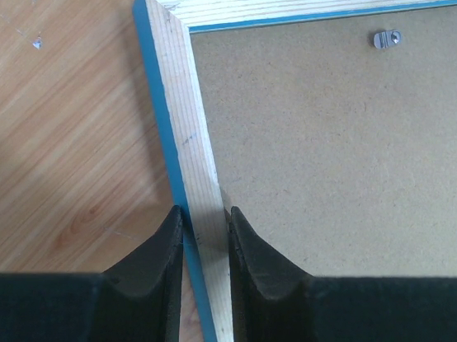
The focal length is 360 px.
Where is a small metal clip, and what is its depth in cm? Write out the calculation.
Location: (388, 38)
Opposite edges: (374, 41), (401, 36)
Apparent size = sqrt((401 - 374)^2 + (41 - 36)^2) = 27 px
Actual size: about 1.4 cm
Distance from the camera = focal length * actual size / apparent size = 360 * 1.4 / 27 = 18.7 cm
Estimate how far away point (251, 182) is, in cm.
15.7
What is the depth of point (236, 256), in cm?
12.1
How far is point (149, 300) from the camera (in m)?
0.068
